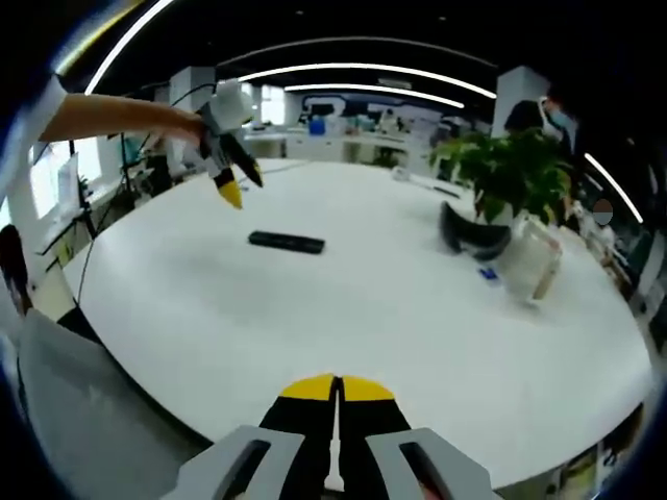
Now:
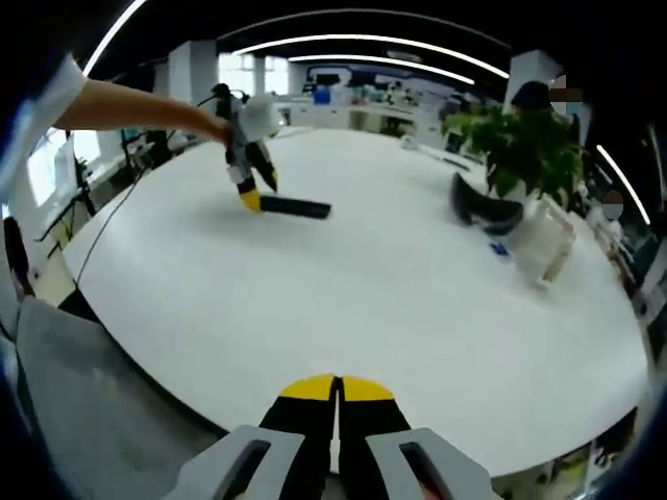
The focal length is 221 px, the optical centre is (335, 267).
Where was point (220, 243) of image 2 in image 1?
[220, 273]
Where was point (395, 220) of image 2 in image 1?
[386, 251]
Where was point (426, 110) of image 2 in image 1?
[418, 137]
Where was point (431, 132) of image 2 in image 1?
[423, 160]
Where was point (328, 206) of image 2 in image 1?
[322, 242]
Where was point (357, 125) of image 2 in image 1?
[351, 157]
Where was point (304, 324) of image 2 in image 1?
[300, 351]
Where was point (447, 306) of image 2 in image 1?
[437, 331]
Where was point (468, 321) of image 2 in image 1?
[457, 343]
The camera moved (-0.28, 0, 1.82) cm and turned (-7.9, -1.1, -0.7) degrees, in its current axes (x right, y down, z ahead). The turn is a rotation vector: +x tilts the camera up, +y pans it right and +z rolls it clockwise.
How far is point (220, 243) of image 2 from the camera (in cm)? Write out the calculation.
In image 1: (220, 273)
Lens distortion: too large to triangulate
Estimated depth ~ 31.1 cm
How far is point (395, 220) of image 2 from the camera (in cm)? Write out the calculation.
In image 1: (386, 251)
Lens distortion: small
Corrected for the turn = (386, 251) rotated by (7.9, 1.1, 0.7) degrees = (392, 220)
Shift in x = 392 - 395 = -3 px, too small to triangulate
Estimated depth ~ 37.6 cm
